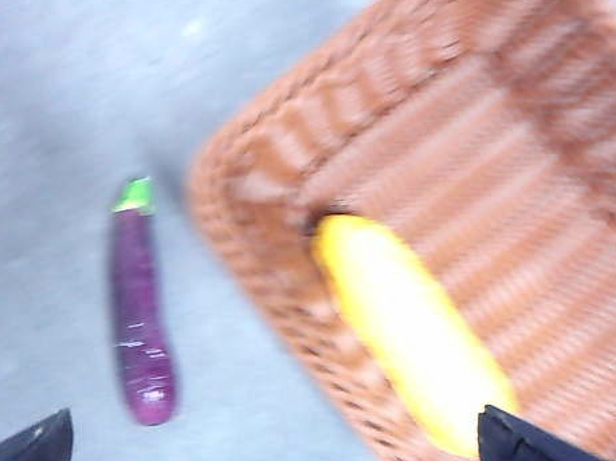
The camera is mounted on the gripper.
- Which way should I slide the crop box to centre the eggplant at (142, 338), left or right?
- left
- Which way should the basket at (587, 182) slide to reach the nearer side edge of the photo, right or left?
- right
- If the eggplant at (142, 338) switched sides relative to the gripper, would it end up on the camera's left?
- no
